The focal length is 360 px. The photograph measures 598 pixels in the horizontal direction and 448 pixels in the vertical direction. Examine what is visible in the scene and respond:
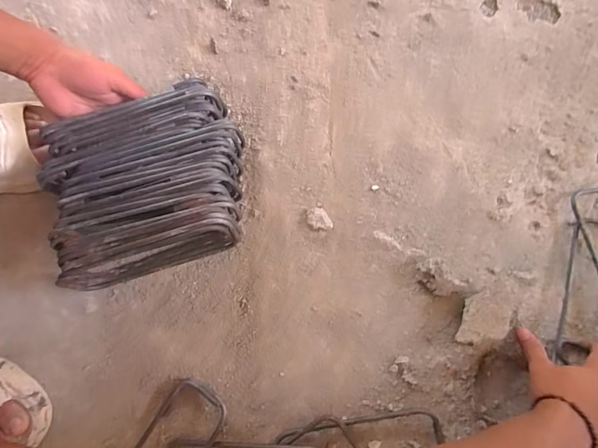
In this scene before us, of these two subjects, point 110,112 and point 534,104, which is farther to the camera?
point 534,104

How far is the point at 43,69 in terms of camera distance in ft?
1.365

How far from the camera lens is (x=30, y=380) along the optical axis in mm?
473

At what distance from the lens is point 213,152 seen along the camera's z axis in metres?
0.442

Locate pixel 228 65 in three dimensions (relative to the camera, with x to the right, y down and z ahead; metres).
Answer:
(-0.104, -0.236, 0.545)

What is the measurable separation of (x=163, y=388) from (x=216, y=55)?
0.468m

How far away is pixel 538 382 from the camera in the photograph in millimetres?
384

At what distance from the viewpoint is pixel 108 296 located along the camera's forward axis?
1.619 feet

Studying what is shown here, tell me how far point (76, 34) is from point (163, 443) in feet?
1.927

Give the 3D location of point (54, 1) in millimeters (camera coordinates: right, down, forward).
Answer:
(-368, -336, 570)

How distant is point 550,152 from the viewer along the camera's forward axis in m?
0.493

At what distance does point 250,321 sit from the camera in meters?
0.479

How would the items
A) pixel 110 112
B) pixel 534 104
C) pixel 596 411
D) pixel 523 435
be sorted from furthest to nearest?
pixel 534 104 > pixel 110 112 > pixel 596 411 > pixel 523 435

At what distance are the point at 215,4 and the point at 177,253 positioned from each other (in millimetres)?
382

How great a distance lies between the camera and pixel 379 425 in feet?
1.452

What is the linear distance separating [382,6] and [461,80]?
0.170 metres

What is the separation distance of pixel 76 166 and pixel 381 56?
437mm

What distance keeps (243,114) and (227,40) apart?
12.1cm

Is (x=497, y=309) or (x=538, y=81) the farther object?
(x=538, y=81)

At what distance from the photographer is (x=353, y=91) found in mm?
528

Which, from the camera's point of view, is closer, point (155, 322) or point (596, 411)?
point (596, 411)

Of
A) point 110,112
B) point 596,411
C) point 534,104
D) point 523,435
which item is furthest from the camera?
point 534,104

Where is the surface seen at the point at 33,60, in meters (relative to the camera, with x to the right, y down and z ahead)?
(-0.284, -0.176, 0.407)
